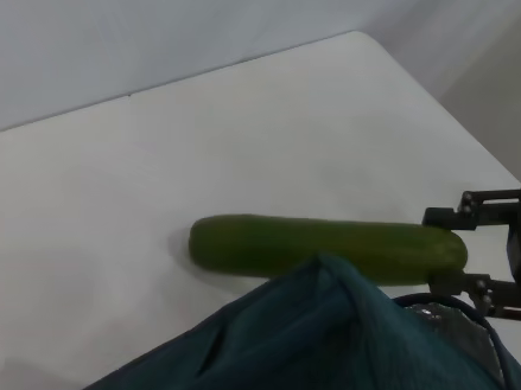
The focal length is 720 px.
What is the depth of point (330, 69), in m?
0.733
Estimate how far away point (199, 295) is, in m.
0.460
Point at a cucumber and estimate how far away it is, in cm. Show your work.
Location: (241, 244)
Opposite edges: (189, 242), (467, 258)
Apparent size = sqrt((467 - 189)^2 + (258 - 242)^2) = 278 px
Physical size ≈ 17.5 cm
Depth = focal length * physical size / apparent size = 720 * 17.5 / 278 = 45.3 cm
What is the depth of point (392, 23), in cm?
90.1
